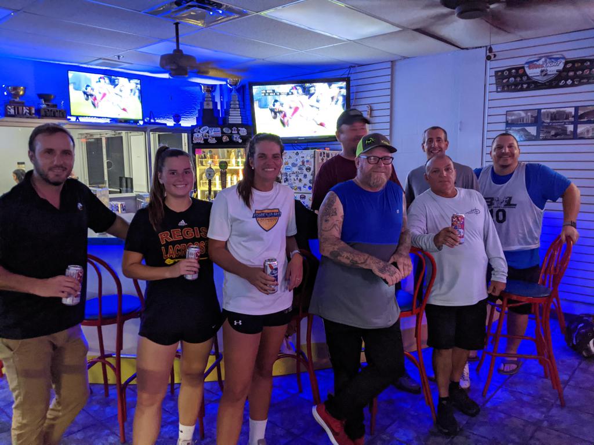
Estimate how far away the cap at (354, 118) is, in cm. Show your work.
Edge pixels: (336, 127), (370, 121)
True span ~ 21.7 cm
Apparent span = sqrt((370 - 336)**2 + (127 - 121)**2) = 35 px
Focal length ~ 460 px
Depth = focal length * true span / apparent span = 460 * 21.7 / 35 = 285.2 cm
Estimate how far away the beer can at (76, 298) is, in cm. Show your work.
Edge pixels: (75, 265), (70, 305)
True span ~ 16.8 cm
Apparent span = sqrt((75 - 70)**2 + (305 - 265)**2) = 40 px
Depth = focal length * true span / apparent span = 460 * 16.8 / 40 = 193.2 cm
